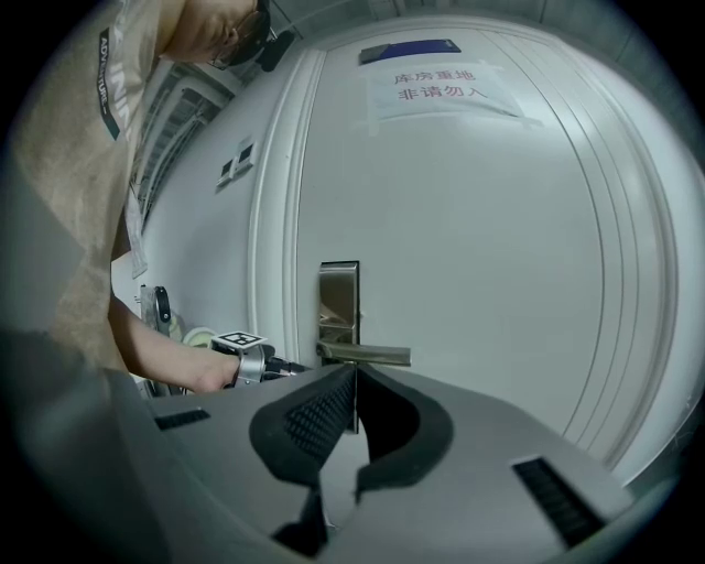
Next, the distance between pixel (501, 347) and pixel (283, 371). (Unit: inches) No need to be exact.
12 in
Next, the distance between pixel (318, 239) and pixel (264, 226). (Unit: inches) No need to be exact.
5 in
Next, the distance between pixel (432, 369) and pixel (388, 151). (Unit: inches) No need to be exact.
14 in
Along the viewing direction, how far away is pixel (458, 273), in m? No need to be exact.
0.21 m
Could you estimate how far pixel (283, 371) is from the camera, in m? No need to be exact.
0.20 m
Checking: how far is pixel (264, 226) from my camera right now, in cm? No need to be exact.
31 cm
